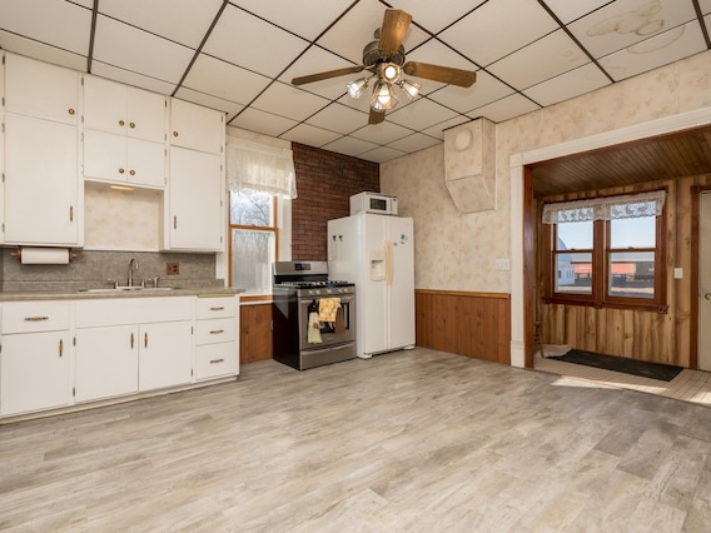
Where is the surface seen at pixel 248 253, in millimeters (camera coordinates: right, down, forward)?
(-1362, -168, 4646)

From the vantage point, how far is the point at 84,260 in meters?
3.43

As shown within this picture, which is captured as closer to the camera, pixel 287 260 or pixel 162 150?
pixel 162 150

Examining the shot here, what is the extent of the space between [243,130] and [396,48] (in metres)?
2.78

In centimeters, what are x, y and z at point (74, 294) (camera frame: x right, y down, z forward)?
(-221, 22, 288)

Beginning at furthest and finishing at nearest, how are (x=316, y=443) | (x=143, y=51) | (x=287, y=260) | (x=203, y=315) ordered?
1. (x=287, y=260)
2. (x=203, y=315)
3. (x=143, y=51)
4. (x=316, y=443)

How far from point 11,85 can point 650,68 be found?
5.26 meters

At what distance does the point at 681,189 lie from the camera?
4613 millimetres

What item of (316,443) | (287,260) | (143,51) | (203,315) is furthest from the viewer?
(287,260)

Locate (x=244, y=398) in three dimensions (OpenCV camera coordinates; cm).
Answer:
(-98, 117, 324)

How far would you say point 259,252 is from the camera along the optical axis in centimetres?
474

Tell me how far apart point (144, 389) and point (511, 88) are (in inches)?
171

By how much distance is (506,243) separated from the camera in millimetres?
4271

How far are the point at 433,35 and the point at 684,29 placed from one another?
5.84 feet

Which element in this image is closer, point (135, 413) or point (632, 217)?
point (135, 413)

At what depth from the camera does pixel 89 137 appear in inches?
127

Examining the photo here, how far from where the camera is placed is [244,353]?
4478 millimetres

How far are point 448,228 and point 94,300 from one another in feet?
13.1

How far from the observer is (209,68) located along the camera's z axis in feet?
10.3

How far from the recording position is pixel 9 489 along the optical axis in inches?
74.8

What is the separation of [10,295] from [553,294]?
6.60 m

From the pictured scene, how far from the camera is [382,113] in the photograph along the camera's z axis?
290 cm
